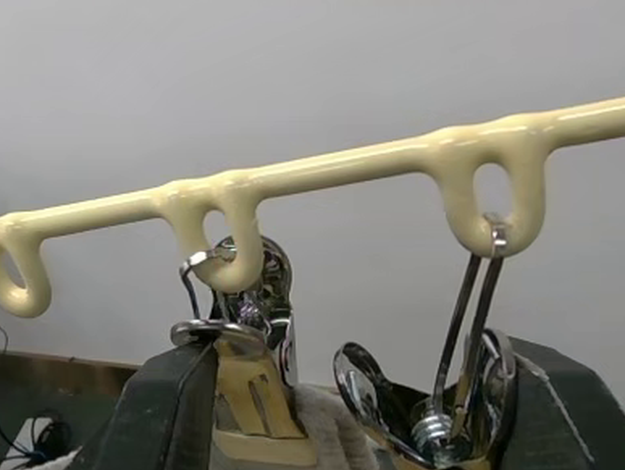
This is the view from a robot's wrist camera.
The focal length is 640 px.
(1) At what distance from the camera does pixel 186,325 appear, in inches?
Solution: 4.0 in
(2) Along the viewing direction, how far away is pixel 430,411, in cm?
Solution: 10.1 cm
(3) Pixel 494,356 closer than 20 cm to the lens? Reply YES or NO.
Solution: YES
